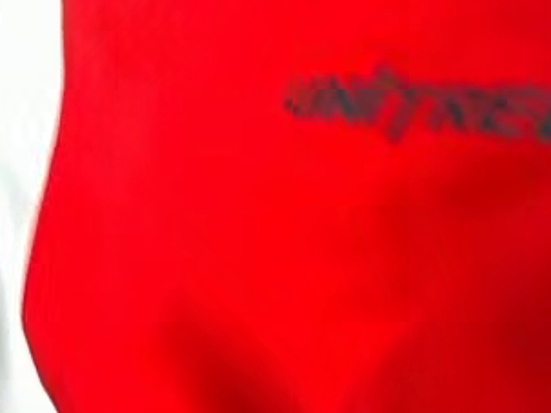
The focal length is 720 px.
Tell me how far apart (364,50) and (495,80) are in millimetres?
25

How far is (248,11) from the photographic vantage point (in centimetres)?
15.0

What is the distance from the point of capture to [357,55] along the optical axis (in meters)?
0.122

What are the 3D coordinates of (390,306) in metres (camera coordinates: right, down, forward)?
(0.017, 0.015, 0.111)

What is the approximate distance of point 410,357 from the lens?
0.347ft

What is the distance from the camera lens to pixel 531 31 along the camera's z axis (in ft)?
0.328

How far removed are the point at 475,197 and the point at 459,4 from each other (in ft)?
0.092

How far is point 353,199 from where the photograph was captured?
117 mm

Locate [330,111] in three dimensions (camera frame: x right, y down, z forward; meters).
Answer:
(0.009, -0.016, 0.125)

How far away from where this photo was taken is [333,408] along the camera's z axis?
0.116 meters

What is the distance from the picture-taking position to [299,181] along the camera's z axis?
0.129 metres

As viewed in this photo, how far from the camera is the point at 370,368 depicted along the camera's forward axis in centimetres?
11.2

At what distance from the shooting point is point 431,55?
4.37 inches

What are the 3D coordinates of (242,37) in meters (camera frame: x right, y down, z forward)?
(-0.007, -0.034, 0.151)

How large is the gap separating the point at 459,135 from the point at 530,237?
1.8 centimetres
